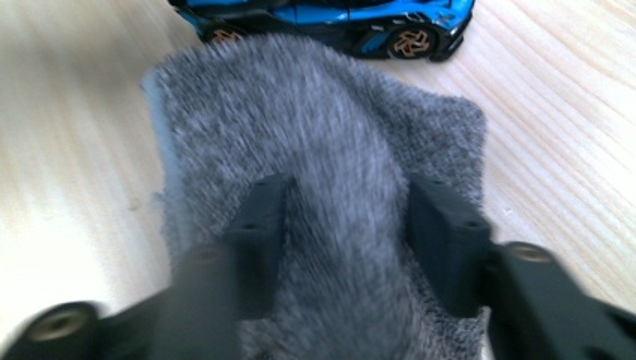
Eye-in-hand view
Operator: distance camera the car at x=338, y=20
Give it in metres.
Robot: 0.149 m
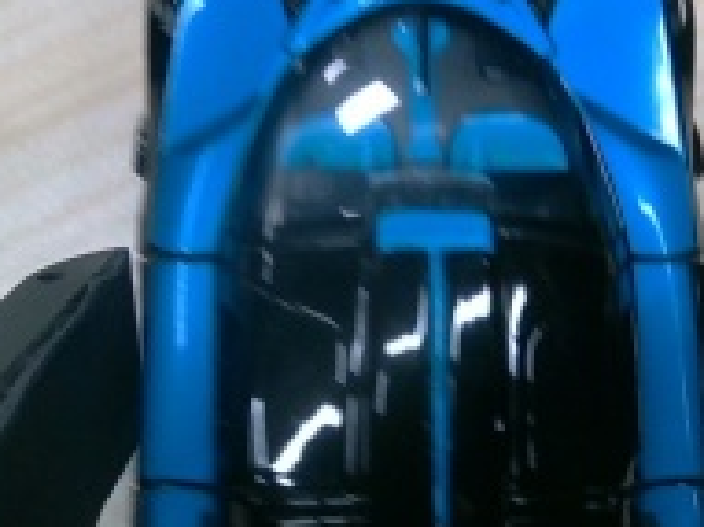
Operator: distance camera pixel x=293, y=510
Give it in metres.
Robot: 0.072 m
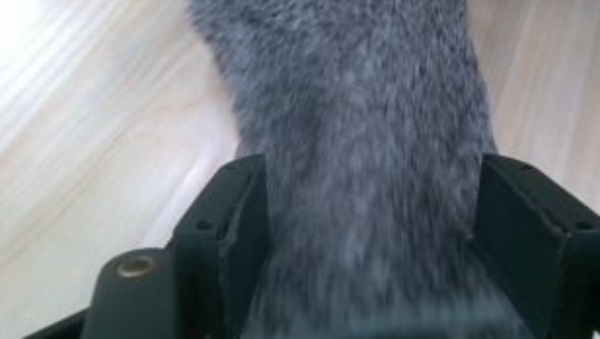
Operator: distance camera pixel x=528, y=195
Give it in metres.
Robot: 0.069 m
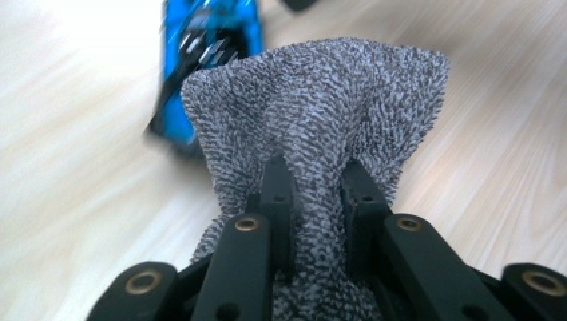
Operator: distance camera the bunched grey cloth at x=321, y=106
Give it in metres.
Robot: 0.092 m
